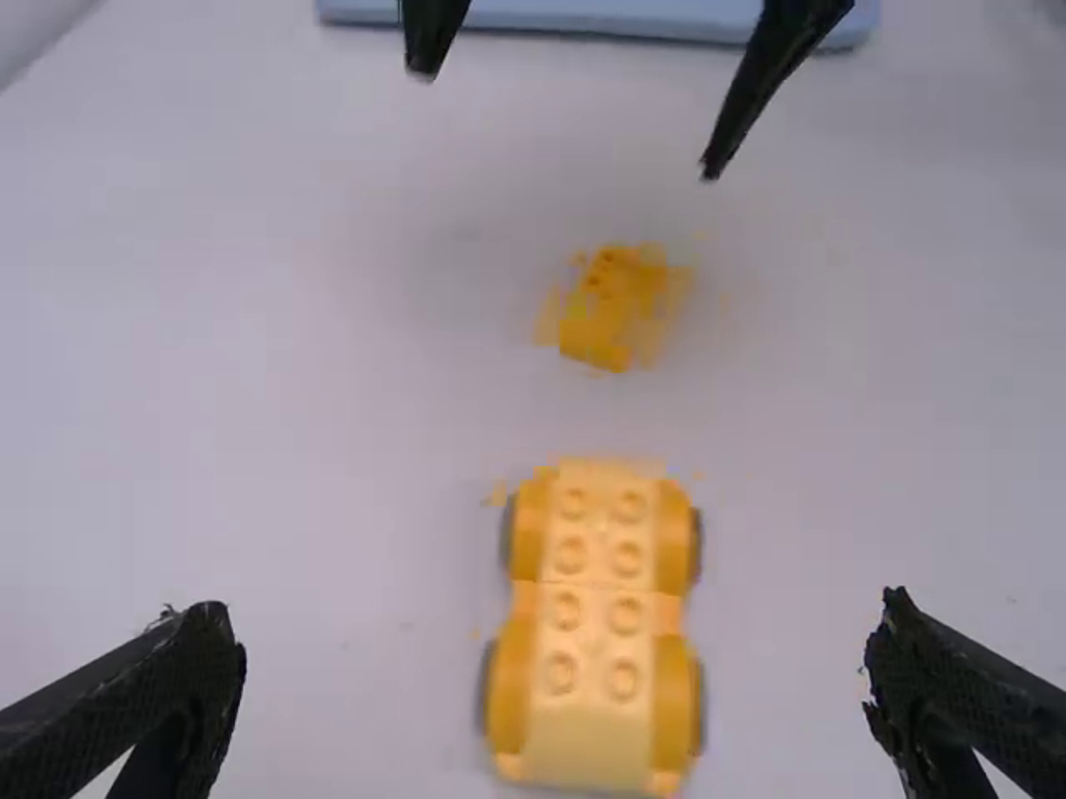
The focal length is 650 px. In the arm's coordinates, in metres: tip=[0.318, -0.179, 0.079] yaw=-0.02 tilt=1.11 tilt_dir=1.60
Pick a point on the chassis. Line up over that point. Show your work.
Chassis: at (598, 641)
Spot straight below the gripper: (584, 745)
Offset right in the image ≈ 0.006 m
Offset up in the image ≈ 0.024 m
Image right, in the arm's axes = (cos(yaw), sin(yaw)) = (cos(-0.02), sin(-0.02)) = (1.000, -0.020)
Image up, in the arm's axes = (-sin(yaw), cos(yaw)) = (0.020, 1.000)
Move = offset right × image right + offset up × image up = 0.006 × (1.000, -0.020) + 0.024 × (0.020, 1.000) = (0.006, 0.024) m
New position = tip + move = (0.318, -0.179) + (0.006, 0.024) = (0.324, -0.155) m
Distance to move = √(0.006² + 0.024²) = 0.025 m
Lined up before moving (within 0.02 m)? 0.025 ≥ 0.02, so no
